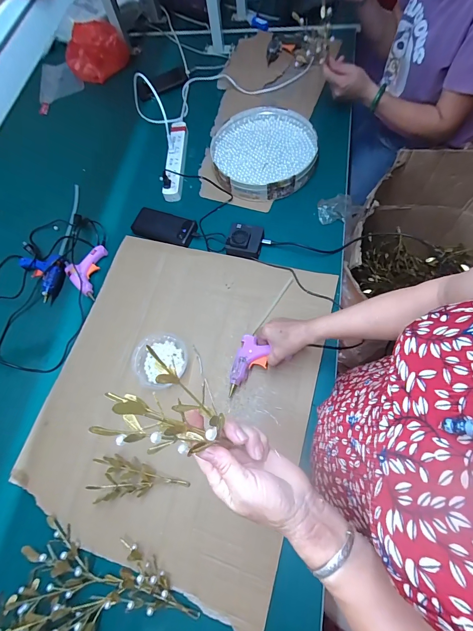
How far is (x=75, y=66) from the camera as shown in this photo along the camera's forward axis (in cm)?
120.2

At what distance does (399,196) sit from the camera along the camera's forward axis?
37.56 inches

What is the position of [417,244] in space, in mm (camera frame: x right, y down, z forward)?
(600, -235, 1041)

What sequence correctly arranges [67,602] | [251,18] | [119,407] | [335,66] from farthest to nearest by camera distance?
[251,18]
[335,66]
[67,602]
[119,407]

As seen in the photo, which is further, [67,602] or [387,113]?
[387,113]

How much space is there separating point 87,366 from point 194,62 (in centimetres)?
114.2

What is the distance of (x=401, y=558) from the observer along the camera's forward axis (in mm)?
213

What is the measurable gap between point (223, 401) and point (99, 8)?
169.3cm

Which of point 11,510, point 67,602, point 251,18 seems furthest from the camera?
point 251,18

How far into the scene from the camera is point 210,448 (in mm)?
295

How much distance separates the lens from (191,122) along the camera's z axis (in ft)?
3.230

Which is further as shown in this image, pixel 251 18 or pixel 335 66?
pixel 251 18

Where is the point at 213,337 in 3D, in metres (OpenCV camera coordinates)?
(-0.049, 0.047, 0.662)

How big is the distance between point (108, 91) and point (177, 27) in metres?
0.463

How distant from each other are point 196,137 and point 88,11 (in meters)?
0.957

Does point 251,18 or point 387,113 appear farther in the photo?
point 251,18

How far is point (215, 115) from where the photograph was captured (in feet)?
3.283

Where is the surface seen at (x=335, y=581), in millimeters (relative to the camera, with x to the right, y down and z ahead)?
(88, 236, 280)

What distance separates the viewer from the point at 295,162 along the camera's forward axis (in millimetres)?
811

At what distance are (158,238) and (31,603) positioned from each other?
2.344 ft

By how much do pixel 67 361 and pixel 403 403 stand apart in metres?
0.662

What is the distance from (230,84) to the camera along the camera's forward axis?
3.374ft

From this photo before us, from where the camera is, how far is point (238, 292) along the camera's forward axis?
27.54 inches
